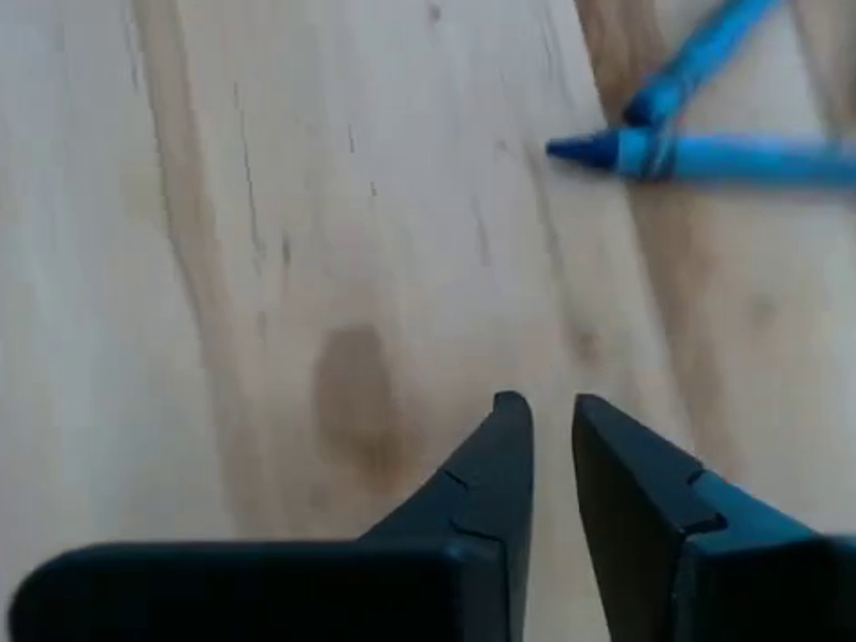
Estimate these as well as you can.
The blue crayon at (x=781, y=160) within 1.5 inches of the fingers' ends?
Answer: no
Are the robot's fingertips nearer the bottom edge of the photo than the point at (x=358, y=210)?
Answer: yes
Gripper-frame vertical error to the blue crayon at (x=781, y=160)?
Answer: up 1.7 inches
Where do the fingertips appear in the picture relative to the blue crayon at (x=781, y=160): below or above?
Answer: below
